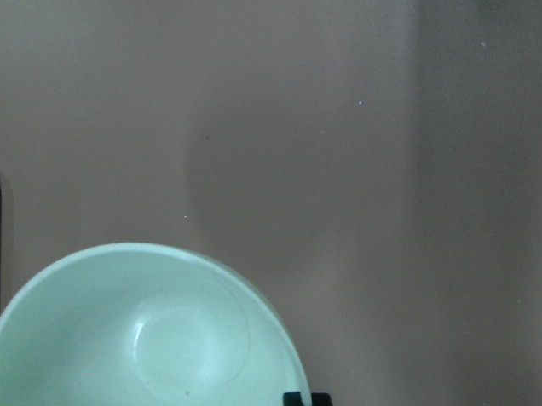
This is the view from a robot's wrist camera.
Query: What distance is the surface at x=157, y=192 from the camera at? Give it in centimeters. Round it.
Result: From the lens, the surface at x=157, y=192 is about 36 cm away.
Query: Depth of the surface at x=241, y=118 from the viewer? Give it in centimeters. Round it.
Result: In camera coordinates, the surface at x=241, y=118 has a depth of 32 cm.
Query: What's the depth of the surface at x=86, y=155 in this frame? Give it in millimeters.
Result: From the viewpoint of this photo, the surface at x=86, y=155 is 386 mm away.
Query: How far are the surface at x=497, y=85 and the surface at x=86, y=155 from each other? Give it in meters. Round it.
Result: The vector from the surface at x=497, y=85 to the surface at x=86, y=155 has a length of 0.35 m.
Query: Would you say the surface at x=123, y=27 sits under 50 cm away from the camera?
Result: yes
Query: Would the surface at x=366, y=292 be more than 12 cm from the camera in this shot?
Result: yes
